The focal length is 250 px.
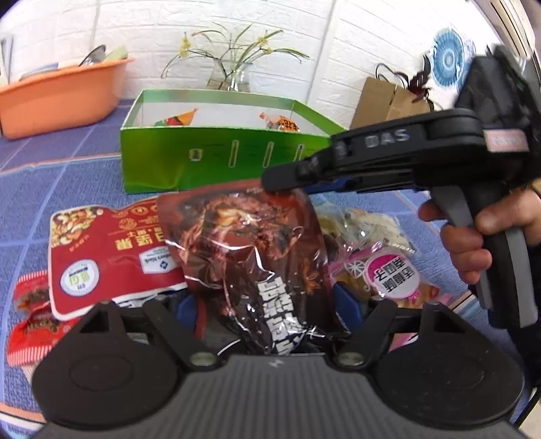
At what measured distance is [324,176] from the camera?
0.149 m

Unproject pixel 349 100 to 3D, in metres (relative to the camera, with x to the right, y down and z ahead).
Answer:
(0.246, -0.435, 0.782)

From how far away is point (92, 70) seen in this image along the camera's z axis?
265 millimetres

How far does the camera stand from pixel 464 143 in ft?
0.273

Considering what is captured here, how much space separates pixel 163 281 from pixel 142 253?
0.027 meters

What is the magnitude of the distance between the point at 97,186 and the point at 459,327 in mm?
304

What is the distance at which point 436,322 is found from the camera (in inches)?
2.93

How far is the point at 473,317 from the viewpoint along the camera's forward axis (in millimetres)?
188

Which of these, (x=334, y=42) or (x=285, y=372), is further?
(x=334, y=42)

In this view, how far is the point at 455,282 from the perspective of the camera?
0.225m

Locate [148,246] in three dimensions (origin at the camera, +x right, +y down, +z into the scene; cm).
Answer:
(-8.7, 1.4, 15.2)

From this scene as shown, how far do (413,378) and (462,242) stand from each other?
0.375ft

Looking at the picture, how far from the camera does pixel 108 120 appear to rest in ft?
1.220

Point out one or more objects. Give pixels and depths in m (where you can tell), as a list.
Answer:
- white brick wall (101, 30)
- glossy dark snack bag (250, 257): 0.132 m

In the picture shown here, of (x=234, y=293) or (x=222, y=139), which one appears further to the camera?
(x=222, y=139)

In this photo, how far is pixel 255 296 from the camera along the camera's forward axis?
0.410 feet

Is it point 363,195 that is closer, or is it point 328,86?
point 363,195

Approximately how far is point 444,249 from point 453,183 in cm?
19.2
